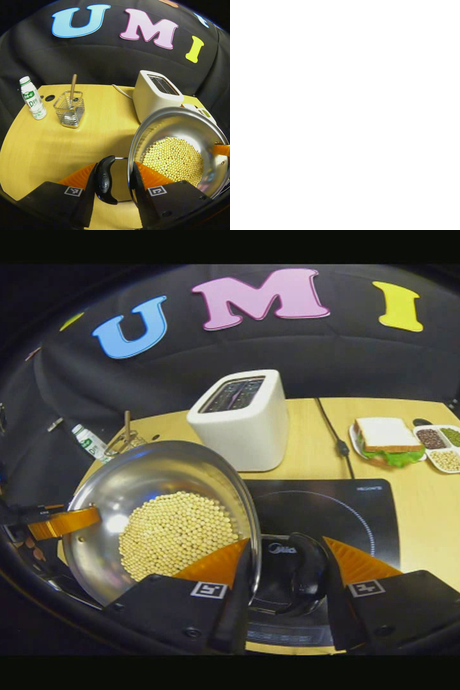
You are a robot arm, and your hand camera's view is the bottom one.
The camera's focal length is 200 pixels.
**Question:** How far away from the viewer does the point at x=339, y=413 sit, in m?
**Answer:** About 0.37 m from the camera.

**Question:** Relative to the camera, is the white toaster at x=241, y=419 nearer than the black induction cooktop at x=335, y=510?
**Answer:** No.

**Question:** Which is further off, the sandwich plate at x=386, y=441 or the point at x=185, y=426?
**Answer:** Looks like the point at x=185, y=426.

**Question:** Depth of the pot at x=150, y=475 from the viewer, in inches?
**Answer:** About 10 in from the camera.

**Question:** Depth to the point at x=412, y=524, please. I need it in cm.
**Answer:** It's about 16 cm away.

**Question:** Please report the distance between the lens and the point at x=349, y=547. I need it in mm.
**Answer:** 98 mm from the camera.

